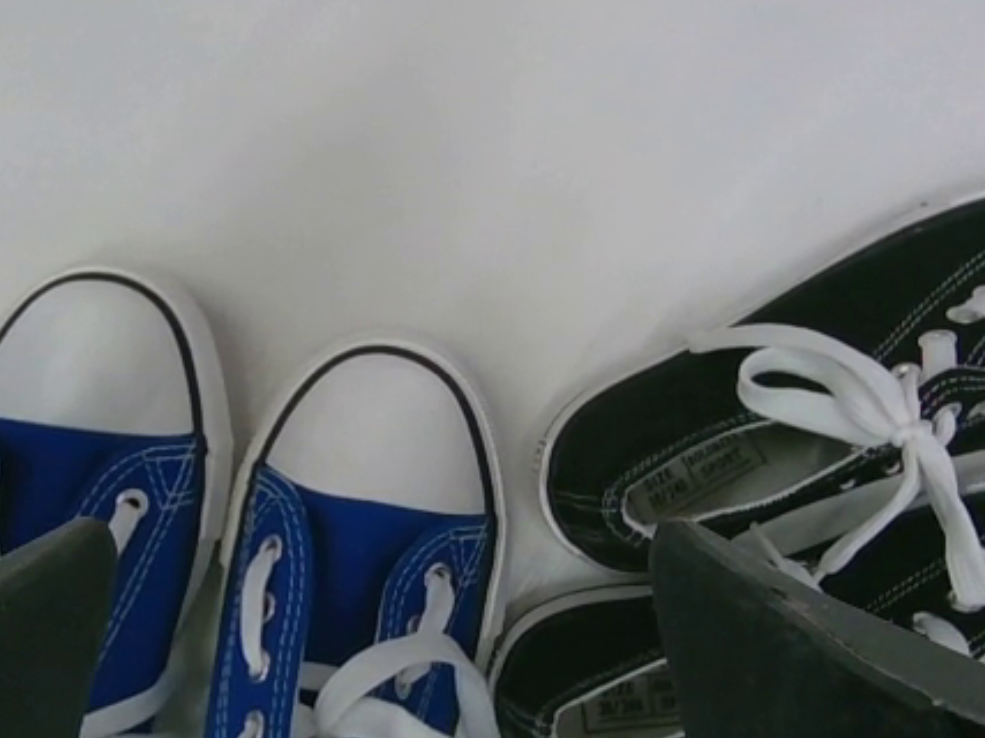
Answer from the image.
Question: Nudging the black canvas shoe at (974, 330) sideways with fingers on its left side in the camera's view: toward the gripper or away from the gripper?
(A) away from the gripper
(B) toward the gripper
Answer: A

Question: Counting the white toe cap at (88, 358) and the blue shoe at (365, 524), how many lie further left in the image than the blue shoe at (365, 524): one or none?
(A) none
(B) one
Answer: B

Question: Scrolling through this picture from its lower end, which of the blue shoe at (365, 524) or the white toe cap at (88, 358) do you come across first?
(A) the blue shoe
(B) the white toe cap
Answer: A

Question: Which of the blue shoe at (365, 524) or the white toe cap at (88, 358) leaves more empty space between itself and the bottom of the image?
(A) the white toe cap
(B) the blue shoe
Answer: A

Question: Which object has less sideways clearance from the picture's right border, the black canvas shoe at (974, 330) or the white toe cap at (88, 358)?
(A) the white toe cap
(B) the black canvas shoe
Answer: B

